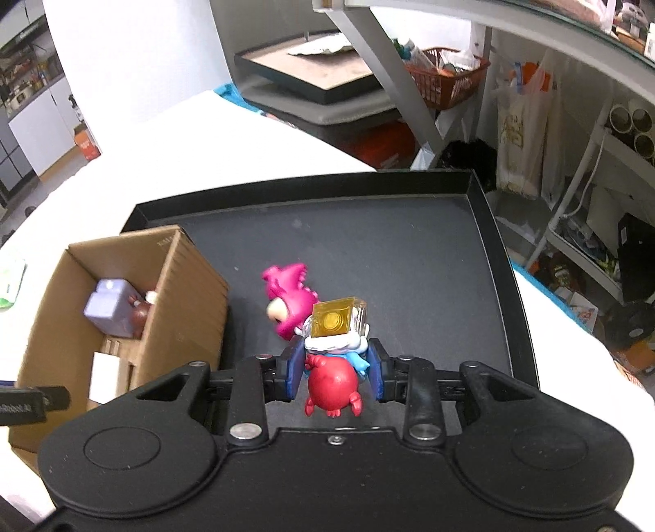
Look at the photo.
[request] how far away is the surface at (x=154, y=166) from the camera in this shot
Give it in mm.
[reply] That's 426 mm.
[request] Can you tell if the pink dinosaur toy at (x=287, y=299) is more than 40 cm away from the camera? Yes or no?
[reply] No
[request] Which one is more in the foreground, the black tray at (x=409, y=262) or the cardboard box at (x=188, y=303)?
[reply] Looks like the cardboard box.
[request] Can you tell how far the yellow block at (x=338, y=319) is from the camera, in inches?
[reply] The depth is 5.1 in.
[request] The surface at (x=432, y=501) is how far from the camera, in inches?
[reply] That's 1.5 in.
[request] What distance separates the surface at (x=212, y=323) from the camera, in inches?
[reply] The depth is 7.9 in.
